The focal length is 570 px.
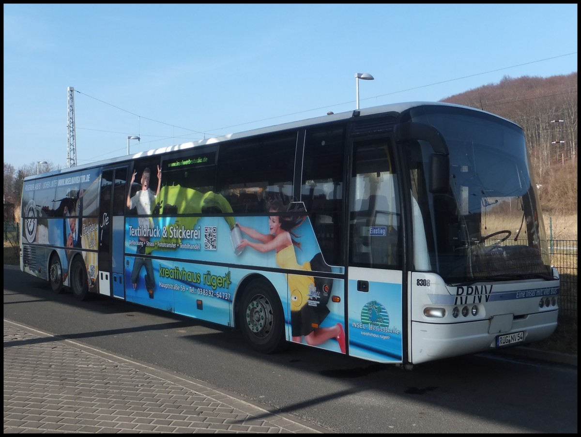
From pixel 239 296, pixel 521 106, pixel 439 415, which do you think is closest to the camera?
pixel 439 415

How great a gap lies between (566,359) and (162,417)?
18.6 ft

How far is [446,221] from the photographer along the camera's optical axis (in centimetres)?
638

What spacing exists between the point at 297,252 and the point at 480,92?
4534cm

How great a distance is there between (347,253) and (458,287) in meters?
1.46

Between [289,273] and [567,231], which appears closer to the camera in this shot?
[289,273]

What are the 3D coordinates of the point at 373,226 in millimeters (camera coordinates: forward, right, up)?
(6793, 995, -93)

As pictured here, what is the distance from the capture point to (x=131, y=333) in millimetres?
10266

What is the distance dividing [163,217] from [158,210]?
1.09 feet

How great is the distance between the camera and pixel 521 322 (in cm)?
687

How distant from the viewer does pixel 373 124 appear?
694 centimetres

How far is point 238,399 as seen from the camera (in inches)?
239

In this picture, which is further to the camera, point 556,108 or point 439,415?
point 556,108

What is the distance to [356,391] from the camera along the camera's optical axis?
261 inches

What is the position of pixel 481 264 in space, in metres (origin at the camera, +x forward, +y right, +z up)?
(6.49, 2.19, -0.53)

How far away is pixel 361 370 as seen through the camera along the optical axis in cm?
770

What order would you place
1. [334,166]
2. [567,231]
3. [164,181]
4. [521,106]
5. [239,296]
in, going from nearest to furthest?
[334,166] < [239,296] < [164,181] < [567,231] < [521,106]

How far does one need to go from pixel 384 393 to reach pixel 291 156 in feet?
11.5

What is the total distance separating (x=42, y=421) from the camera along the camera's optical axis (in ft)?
16.8

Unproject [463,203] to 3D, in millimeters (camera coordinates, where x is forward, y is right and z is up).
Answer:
(6570, 2001, 174)

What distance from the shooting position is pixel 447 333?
20.0 feet

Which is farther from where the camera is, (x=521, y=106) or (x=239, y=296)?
(x=521, y=106)

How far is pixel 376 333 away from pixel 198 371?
2.51 meters
